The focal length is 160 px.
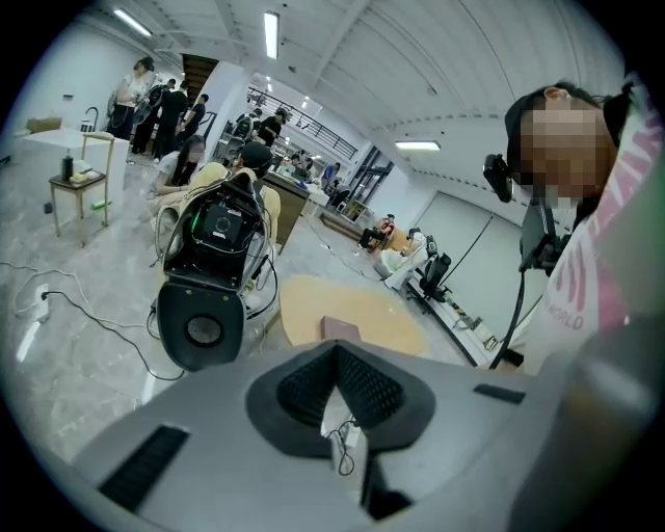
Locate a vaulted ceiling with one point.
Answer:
(416, 62)

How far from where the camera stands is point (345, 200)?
17.351ft

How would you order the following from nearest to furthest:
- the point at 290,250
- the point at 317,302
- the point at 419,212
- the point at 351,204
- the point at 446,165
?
1. the point at 317,302
2. the point at 290,250
3. the point at 446,165
4. the point at 419,212
5. the point at 351,204

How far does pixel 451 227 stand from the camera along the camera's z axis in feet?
9.620

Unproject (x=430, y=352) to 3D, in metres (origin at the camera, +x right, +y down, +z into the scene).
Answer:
(1.225, 1.105, 1.615)

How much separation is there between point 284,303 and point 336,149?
278.09 inches

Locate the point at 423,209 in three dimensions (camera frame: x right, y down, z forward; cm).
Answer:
(232.1, -141.8, 355.2)

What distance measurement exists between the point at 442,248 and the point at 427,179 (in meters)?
2.008

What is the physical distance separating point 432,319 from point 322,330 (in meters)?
2.785

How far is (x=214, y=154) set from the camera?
6.867 ft

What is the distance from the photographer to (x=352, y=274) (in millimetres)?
2267

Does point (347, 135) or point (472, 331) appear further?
point (347, 135)

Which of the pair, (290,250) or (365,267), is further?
(365,267)

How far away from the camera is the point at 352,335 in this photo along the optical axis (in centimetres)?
58.4

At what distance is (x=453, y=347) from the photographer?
203.2 cm

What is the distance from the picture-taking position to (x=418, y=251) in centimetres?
222.9

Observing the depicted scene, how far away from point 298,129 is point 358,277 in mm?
6380

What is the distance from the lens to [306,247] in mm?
2181
